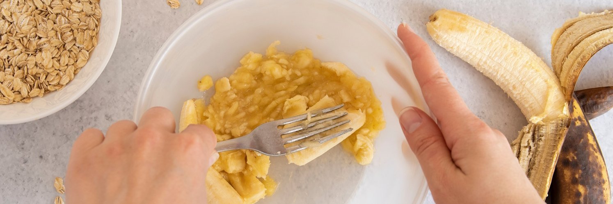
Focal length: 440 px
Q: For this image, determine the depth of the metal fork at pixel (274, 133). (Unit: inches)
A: 11.5 inches.
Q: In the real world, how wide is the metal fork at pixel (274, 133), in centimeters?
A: 2.3 centimeters.
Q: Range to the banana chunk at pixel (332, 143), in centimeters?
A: 30.7 centimeters.
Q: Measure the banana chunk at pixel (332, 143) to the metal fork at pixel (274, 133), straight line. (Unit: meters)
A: 0.043 meters.
